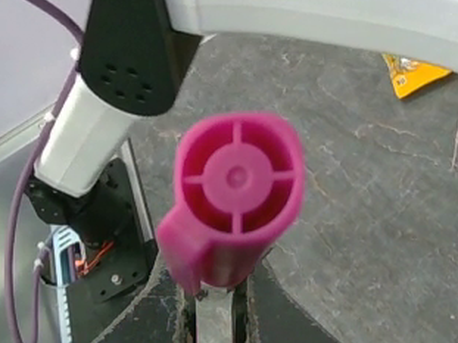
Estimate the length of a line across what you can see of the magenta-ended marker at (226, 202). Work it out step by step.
Physical size ≈ 1.6 cm
Endpoints: (175, 189), (293, 219)
Apparent size = √((293 - 175)² + (219 - 189)²) = 122 px
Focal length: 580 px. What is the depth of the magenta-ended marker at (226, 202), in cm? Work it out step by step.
Distance from the camera = focal length · physical size / apparent size = 580 · 1.6 / 122 = 7.6 cm
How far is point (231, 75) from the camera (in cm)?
74.2
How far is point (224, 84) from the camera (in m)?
0.74
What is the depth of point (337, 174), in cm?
57.0
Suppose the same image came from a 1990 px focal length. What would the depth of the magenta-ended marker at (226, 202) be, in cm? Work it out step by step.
Distance from the camera = focal length · physical size / apparent size = 1990 · 1.6 / 122 = 26.1 cm
